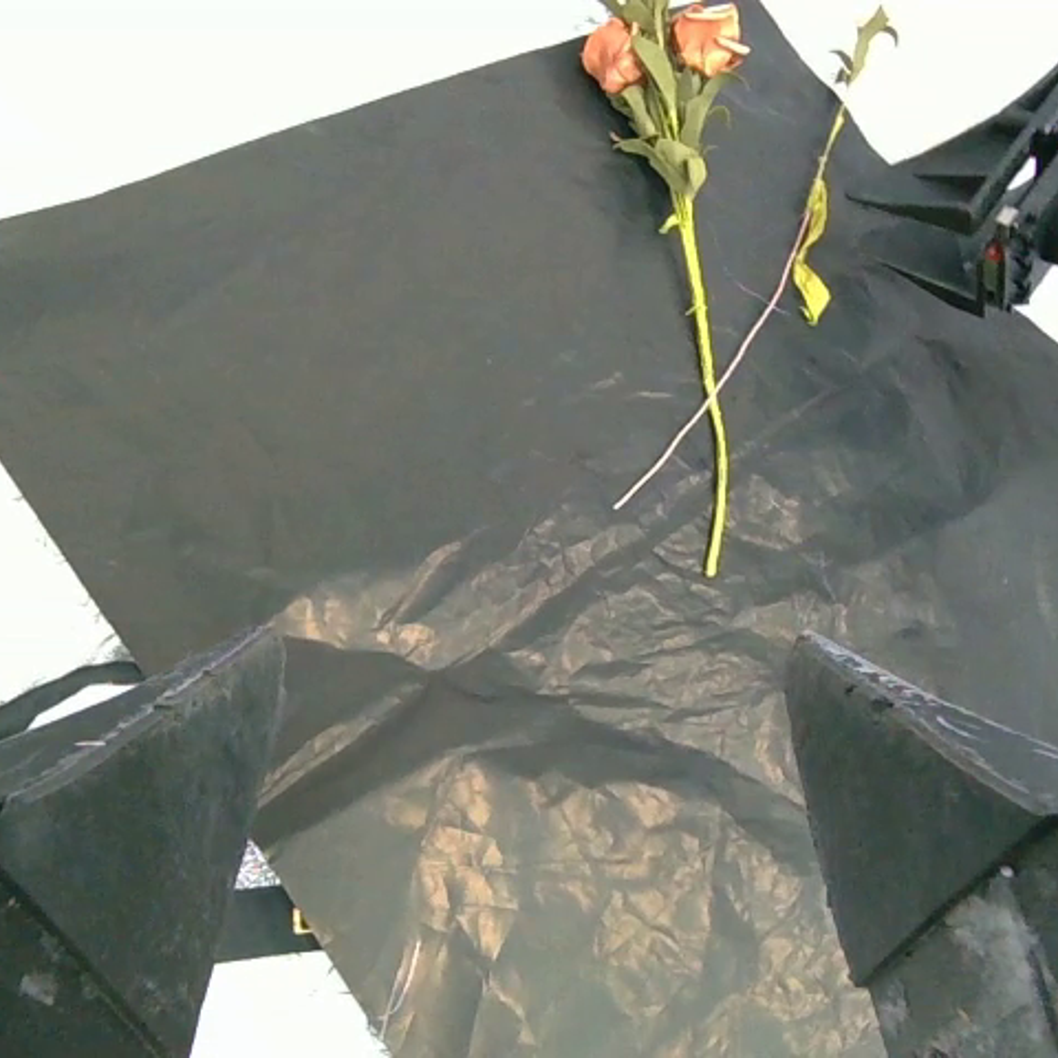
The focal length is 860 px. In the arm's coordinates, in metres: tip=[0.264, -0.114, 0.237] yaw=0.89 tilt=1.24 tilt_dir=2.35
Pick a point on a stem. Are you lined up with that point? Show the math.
Stem: at (679, 199)
Where the gripper would land if lowered vertically: (358, 764)
Gap right in the image: about 0.150 m
Gap up in the image: about 0.313 m
Image right, in the arm's axes = (cos(yaw), sin(yaw)) = (cos(0.89), sin(0.89)) = (0.629, 0.777)
Image up, in the arm's axes = (-sin(yaw), cos(yaw)) = (-0.777, 0.629)
Move = gap right * image right + gap up * image up = 0.150 * (0.629, 0.777) + 0.313 * (-0.777, 0.629) = (-0.149, 0.313) m
Goal = tip + move = (0.264, -0.114) + (-0.149, 0.313) = (0.115, 0.199) m
Distance to move = sqrt((-0.149)^2 + 0.313^2) = 0.347 m
Lined up (within 0.02 m)? 0.347 >= 0.02, so no
